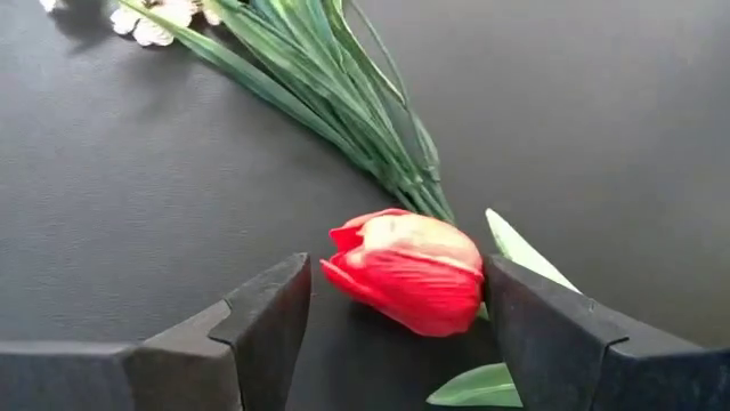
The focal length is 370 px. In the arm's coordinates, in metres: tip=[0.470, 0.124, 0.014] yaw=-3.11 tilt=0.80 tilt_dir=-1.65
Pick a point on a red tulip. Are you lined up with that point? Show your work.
Red tulip: pixel (404, 264)
Spot straight below the gripper: (401, 273)
Gap right in the image ~ -0.001 m
Gap up in the image ~ 0.000 m
Image right, in the arm's axes = (cos(yaw), sin(yaw)) = (cos(-3.11), sin(-3.11)) = (-1.000, -0.032)
Image up, in the arm's axes = (-sin(yaw), cos(yaw)) = (0.032, -1.000)
Move = gap right * image right + gap up * image up = -0.001 * (-1.000, -0.032) + 0.000 * (0.032, -1.000) = (0.001, 0.000) m
Target = tip + move = (0.470, 0.124) + (0.001, 0.000) = (0.471, 0.124) m
Length of the move = sqrt(0.001**2 + 0.000**2) = 0.001 m
Lined up (within 0.02 m)? 0.001 < 0.02, so yes
